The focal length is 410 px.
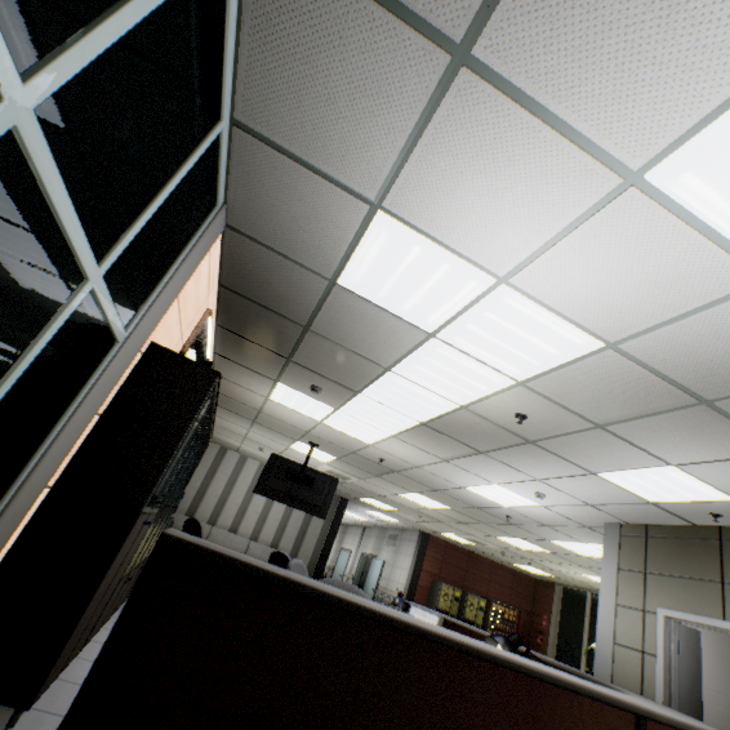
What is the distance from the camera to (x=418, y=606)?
387 centimetres

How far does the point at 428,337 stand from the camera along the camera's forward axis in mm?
3784

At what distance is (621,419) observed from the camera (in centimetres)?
385

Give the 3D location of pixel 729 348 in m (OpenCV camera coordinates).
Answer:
(2.40, -0.10, 2.65)

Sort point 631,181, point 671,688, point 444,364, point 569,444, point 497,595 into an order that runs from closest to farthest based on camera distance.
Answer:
point 631,181 → point 444,364 → point 569,444 → point 671,688 → point 497,595

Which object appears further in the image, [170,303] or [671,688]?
[671,688]

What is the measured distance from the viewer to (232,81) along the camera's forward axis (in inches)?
89.4

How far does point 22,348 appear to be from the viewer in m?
1.69

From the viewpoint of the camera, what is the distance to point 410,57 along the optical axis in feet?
6.06

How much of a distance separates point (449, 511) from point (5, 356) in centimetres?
989

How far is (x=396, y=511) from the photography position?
12794 mm

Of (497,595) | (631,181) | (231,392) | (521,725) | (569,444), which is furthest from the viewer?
(497,595)

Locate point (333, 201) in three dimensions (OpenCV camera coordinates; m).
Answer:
(-0.21, -1.08, 2.75)

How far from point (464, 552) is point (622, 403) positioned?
13000 mm

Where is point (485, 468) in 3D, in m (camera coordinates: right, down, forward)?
(1.89, 1.63, 6.42)

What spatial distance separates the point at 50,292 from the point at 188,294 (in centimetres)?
181

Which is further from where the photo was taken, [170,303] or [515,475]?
[515,475]

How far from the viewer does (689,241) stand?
2126 mm

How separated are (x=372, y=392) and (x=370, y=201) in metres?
3.02

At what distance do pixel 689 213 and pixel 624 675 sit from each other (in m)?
6.29

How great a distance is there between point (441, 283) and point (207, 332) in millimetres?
2824

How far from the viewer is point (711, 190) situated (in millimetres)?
1878

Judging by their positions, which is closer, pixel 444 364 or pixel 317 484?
pixel 444 364
